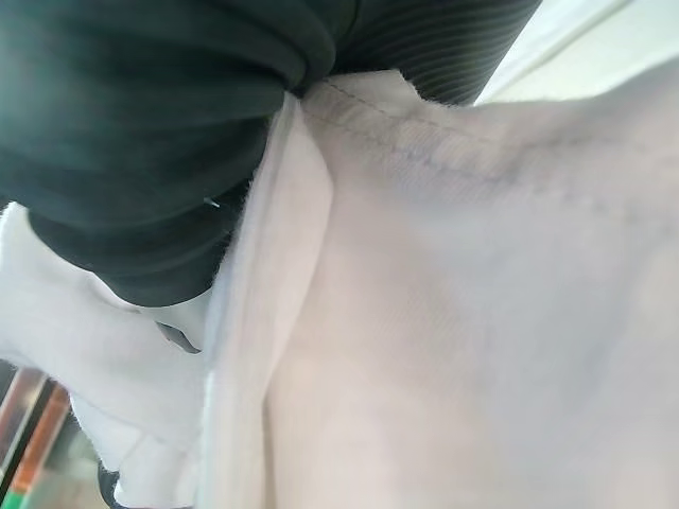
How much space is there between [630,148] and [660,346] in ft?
0.13

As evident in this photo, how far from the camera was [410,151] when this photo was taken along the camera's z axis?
0.235ft

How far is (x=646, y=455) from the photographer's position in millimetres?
68

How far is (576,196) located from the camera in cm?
6.8

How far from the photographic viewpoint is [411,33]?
8.2 cm

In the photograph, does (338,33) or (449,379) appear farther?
(449,379)

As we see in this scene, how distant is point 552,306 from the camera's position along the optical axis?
7.2 centimetres

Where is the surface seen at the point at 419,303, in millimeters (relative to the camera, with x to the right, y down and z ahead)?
(22, 8, 78)

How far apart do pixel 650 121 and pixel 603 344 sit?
4.6 centimetres

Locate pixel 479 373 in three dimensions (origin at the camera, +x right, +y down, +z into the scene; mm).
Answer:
(36, 25, 78)

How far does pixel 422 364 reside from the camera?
0.08 metres

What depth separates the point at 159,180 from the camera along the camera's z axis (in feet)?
0.17

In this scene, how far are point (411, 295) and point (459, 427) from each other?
3.5 cm

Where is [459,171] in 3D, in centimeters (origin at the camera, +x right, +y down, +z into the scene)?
(2.9, -2.1, 7.1)

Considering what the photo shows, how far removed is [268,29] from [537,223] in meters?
0.06

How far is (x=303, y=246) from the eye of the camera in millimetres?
73

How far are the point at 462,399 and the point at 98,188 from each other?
8.5 centimetres

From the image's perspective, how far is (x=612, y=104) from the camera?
6.9cm

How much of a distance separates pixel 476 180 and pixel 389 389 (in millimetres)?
52
